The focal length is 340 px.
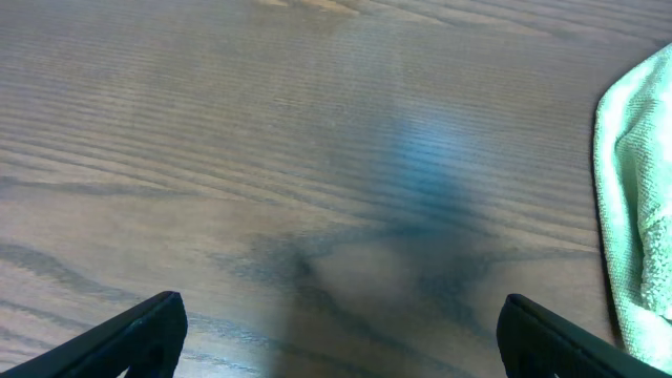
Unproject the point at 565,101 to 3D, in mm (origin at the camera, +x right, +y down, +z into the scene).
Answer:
(167, -65, 250)

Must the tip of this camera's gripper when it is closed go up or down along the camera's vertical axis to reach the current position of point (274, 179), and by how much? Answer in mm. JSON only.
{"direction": "up", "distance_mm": 40}

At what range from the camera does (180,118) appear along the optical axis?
0.786ft

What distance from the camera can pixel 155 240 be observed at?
20.3 cm

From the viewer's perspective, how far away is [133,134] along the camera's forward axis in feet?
0.767

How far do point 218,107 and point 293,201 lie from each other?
93 mm

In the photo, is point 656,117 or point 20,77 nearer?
point 656,117

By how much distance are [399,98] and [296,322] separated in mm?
167

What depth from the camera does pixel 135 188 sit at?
0.217 meters

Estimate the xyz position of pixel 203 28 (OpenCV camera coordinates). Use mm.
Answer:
(-111, -131, 277)

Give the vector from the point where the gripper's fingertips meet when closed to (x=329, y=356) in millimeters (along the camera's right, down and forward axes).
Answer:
(-4, 53, 82)

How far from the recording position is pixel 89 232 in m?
0.204

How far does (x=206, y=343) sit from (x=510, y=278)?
0.565ft

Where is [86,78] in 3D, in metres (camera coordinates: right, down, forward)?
(-0.190, -0.084, 0.255)

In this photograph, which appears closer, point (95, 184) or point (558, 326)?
point (558, 326)

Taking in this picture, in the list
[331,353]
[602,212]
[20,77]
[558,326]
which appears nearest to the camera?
[558,326]

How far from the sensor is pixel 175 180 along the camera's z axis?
0.219 meters

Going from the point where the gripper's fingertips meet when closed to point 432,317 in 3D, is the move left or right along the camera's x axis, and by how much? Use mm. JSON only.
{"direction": "right", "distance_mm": 52}

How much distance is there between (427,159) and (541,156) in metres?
0.077

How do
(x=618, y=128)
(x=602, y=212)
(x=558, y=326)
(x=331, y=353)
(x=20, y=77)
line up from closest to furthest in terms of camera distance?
(x=558, y=326)
(x=331, y=353)
(x=602, y=212)
(x=618, y=128)
(x=20, y=77)

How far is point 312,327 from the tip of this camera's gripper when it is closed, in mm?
98

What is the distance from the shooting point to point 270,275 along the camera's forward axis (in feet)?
0.638

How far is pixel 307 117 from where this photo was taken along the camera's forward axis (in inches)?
9.49

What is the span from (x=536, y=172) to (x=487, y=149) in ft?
0.111

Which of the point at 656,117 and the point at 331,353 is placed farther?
the point at 656,117

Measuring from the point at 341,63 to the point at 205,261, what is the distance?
17.3 cm

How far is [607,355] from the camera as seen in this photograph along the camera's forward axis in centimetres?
6.1
